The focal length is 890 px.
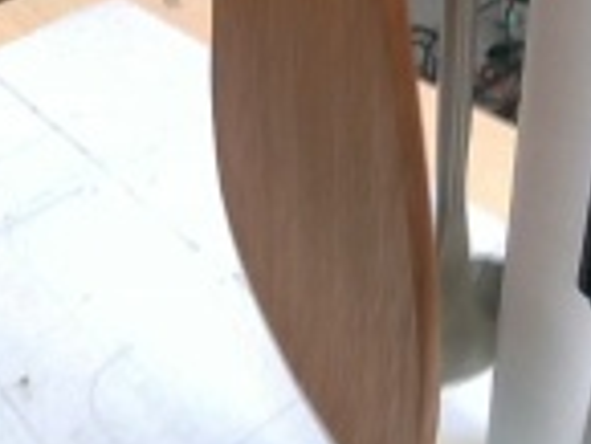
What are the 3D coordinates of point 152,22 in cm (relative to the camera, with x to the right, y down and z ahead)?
(-11.1, -15.5, 66.8)

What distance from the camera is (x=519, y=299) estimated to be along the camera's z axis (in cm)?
17.5

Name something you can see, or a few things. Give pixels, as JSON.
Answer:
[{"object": "spatula", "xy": [319, 46]}]

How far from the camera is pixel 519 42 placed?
1830 mm

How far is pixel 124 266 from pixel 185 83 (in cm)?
17.7

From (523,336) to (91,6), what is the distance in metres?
0.63

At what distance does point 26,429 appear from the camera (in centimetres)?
40.1

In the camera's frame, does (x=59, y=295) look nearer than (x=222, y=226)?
Yes

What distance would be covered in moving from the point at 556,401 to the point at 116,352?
28.3cm

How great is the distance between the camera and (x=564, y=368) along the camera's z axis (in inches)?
7.08

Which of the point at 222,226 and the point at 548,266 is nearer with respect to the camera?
the point at 548,266

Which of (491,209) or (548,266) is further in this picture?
(491,209)

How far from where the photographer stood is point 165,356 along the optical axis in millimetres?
430

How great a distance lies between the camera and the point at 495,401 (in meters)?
0.20

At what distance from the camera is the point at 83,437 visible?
39.7 centimetres

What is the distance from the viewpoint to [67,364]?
0.43 metres

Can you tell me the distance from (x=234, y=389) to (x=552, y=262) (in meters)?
0.27

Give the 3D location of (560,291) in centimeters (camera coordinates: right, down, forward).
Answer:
(4.7, 1.2, 16.8)
